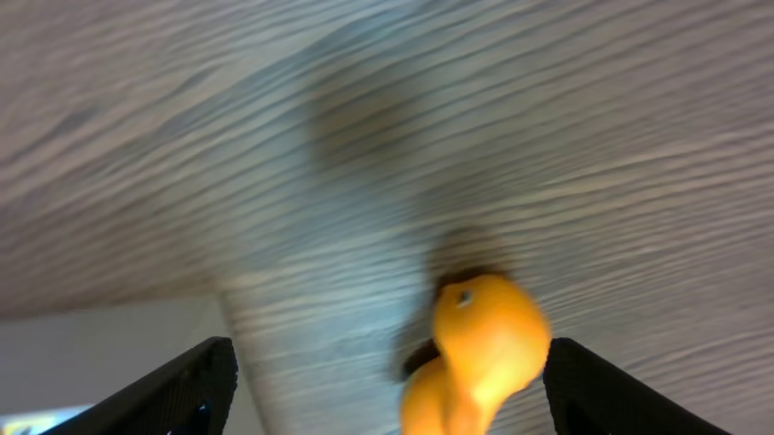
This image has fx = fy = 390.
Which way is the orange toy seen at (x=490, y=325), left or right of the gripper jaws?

Right, no doubt.

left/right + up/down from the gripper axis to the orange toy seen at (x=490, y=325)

The gripper should go 5.8 centimetres right and 7.4 centimetres down.

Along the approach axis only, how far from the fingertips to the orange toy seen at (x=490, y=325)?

Around 10.0 centimetres forward.

